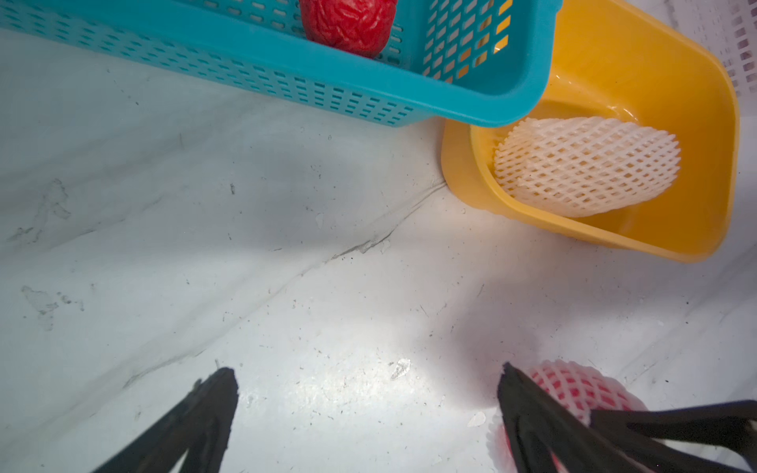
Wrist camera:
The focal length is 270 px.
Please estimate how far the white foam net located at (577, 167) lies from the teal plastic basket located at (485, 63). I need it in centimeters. 11.3 centimeters
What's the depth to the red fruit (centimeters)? 16.3 centimeters
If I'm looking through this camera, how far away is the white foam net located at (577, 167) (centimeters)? 20.0 centimeters
